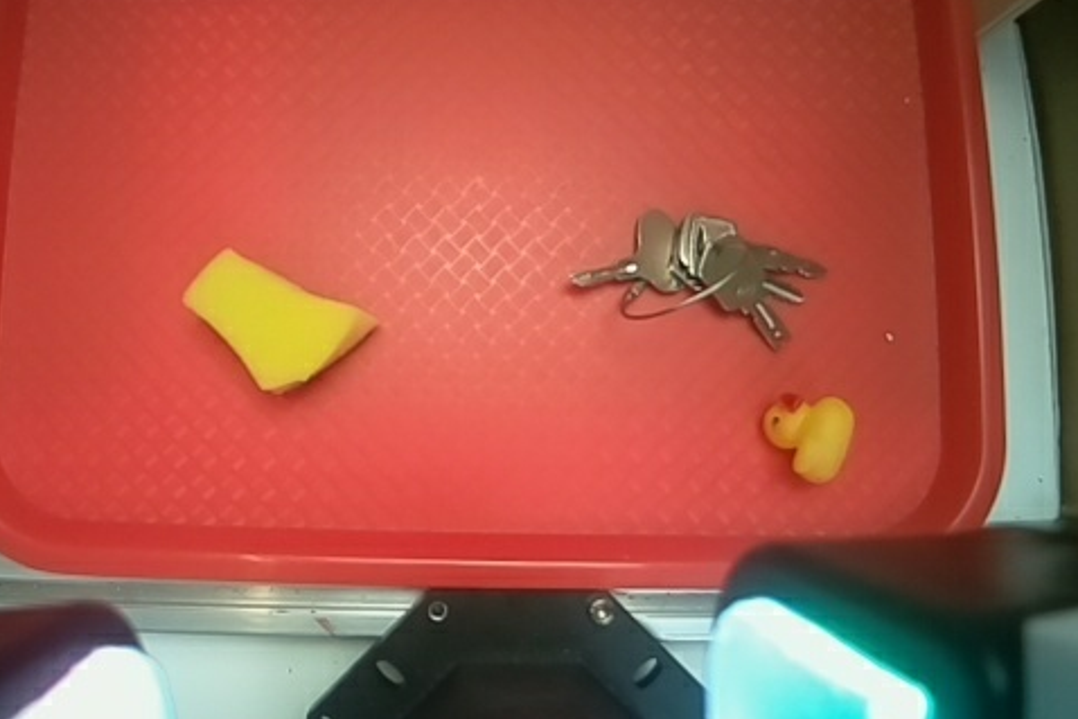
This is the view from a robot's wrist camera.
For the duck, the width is 1.1 in.
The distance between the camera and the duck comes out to 10.5 in.
